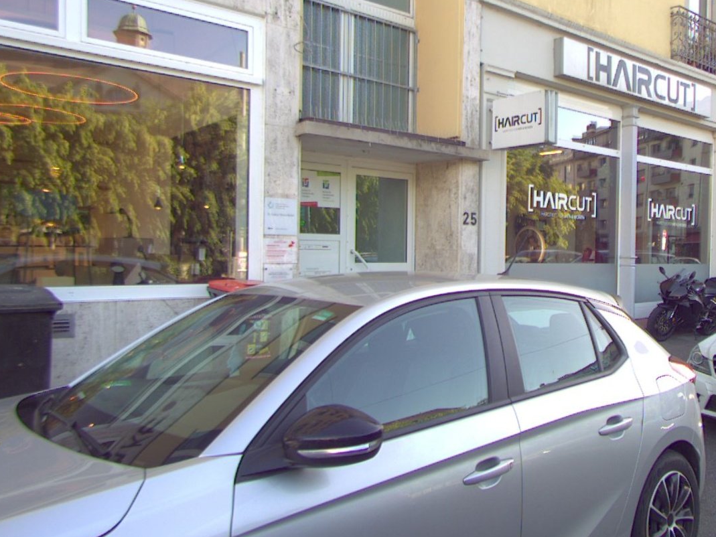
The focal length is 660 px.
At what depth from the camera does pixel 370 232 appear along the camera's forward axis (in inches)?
380

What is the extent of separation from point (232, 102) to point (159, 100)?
2563 millimetres

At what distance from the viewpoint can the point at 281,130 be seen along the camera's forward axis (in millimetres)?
6700

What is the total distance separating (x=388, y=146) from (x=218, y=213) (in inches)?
79.7

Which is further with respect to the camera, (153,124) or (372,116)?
(153,124)

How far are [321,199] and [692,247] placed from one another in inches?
294

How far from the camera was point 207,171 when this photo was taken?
26.3 feet

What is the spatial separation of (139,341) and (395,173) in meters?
5.95

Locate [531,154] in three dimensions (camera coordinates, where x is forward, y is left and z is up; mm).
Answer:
(15993, -4283, 2728)

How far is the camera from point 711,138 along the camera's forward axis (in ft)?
37.9

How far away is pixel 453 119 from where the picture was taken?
8079 millimetres

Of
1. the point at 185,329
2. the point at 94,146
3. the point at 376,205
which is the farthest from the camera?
the point at 94,146

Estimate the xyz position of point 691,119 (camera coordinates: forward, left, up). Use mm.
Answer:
(11110, -5912, 2565)

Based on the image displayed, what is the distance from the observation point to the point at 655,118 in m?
10.5

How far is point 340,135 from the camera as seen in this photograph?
7027 millimetres

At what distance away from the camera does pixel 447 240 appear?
8.20 meters

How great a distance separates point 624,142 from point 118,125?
802 centimetres

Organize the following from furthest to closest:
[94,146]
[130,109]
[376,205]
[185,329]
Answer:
[94,146]
[130,109]
[376,205]
[185,329]

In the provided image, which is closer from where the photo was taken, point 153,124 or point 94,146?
point 153,124

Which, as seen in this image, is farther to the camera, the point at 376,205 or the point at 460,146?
the point at 376,205

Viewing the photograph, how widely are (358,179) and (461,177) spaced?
4.12 ft

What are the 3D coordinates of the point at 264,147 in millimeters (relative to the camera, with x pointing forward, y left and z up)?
(6631, 881, 1128)

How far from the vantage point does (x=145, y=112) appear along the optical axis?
10.1m
